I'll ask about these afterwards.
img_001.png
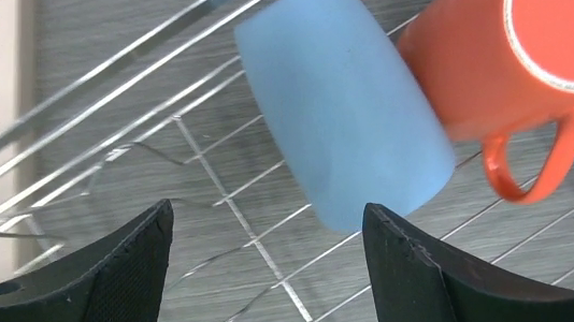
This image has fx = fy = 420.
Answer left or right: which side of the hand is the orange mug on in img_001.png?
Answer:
right
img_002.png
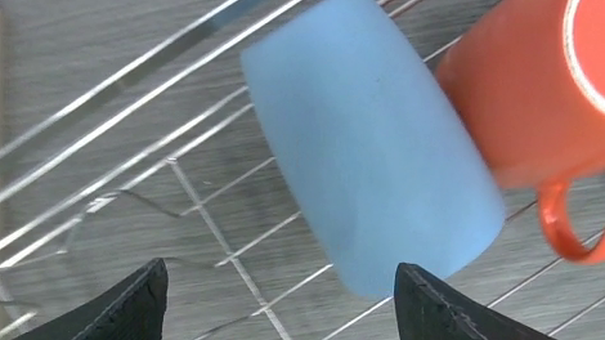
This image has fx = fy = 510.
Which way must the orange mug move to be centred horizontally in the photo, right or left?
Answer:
left
